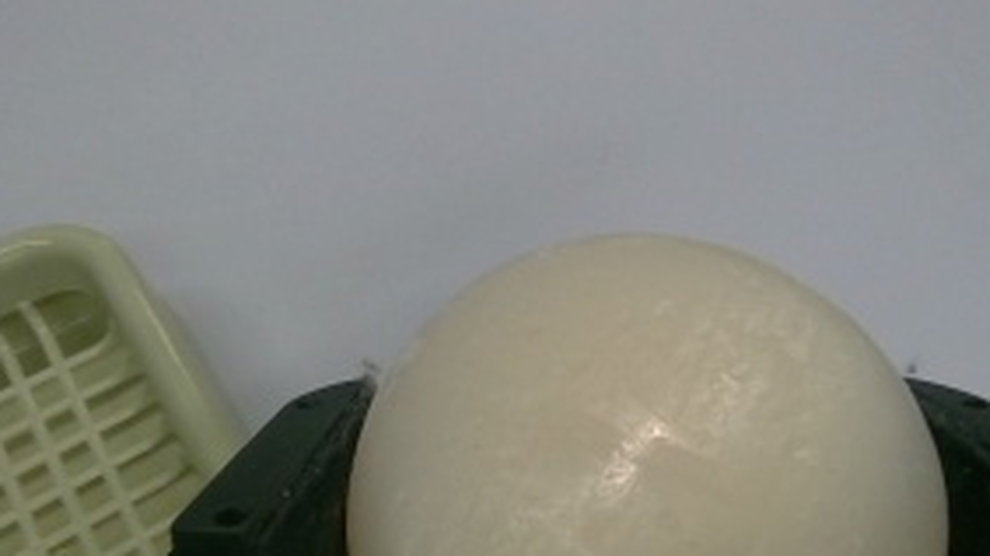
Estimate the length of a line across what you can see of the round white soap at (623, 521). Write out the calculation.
Real size: about 6.0 cm
Edges: (351, 521), (942, 521)
Apparent size = 942 - 351 = 591 px
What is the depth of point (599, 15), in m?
0.262
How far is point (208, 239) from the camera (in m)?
0.209
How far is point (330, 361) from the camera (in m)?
0.190
